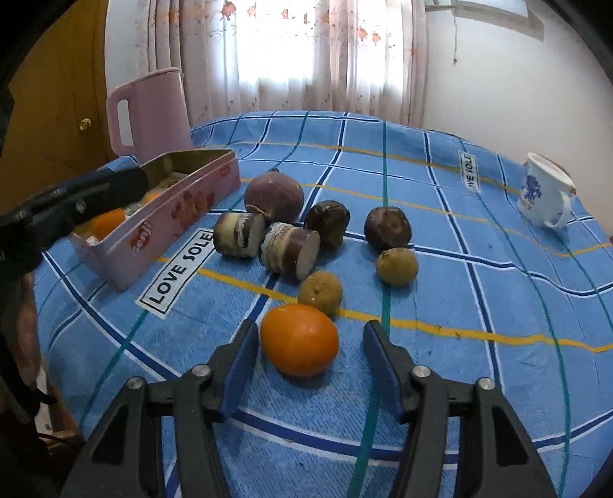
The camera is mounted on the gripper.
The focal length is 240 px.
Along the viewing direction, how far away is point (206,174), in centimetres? Looks like 21 centimetres.
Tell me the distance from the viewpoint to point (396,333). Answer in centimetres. The camera is 13 centimetres from point (396,333).
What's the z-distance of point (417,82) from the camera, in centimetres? Looks like 157 centimetres.
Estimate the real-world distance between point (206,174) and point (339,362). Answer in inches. Roughly 8 inches.
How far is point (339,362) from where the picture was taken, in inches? It's roughly 5 inches from the lens.
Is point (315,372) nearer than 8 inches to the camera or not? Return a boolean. True
